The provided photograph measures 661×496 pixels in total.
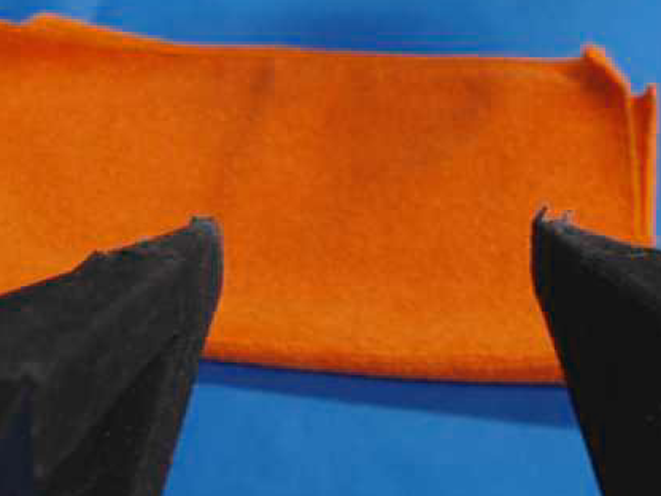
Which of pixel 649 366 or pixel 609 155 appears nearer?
pixel 649 366

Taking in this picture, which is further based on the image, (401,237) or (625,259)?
(401,237)

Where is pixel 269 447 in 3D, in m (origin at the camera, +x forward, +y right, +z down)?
(0.341, -0.020, 0.067)

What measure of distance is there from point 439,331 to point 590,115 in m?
0.122

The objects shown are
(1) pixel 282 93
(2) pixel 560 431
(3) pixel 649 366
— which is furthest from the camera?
(1) pixel 282 93

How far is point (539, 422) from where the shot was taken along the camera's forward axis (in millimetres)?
343

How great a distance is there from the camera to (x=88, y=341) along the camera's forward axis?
10.5cm

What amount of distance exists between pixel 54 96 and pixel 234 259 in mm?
123

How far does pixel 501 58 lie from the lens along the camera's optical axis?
43.3cm

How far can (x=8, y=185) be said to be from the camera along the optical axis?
0.409 m

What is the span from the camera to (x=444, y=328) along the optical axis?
0.349 m

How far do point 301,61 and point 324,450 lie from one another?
0.586ft

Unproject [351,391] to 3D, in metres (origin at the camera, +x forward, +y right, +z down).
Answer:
(0.352, 0.007, 0.050)

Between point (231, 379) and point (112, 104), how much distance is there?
144mm

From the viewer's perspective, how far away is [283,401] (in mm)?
351

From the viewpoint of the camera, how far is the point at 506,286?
0.359 meters

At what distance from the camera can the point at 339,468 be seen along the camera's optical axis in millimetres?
336

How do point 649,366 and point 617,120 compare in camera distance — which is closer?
point 649,366

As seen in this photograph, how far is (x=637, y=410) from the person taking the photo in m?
0.134

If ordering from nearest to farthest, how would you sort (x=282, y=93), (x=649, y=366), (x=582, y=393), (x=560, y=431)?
1. (x=649, y=366)
2. (x=582, y=393)
3. (x=560, y=431)
4. (x=282, y=93)

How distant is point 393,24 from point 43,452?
38.8 cm

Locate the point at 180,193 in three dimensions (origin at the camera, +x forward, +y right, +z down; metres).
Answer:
(0.402, -0.060, -0.022)

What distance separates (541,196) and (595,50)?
0.281ft
